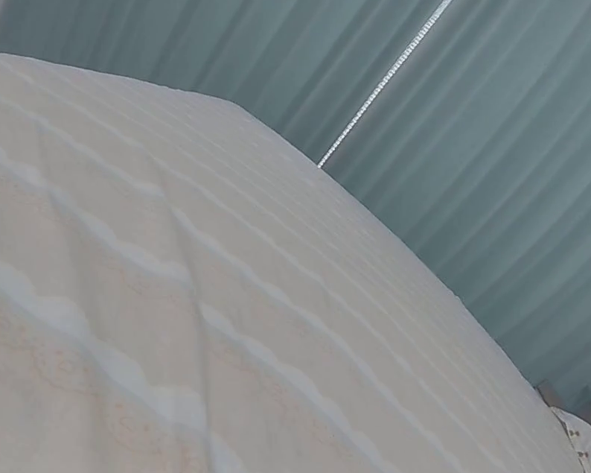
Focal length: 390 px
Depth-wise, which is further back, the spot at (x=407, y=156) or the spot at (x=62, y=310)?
spot at (x=407, y=156)

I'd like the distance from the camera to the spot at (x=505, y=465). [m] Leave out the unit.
0.40

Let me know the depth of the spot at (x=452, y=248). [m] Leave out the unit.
1.47

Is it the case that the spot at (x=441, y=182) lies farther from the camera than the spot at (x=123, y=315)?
yep

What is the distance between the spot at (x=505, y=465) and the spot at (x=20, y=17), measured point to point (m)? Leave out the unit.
2.39

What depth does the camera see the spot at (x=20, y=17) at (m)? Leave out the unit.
1.58

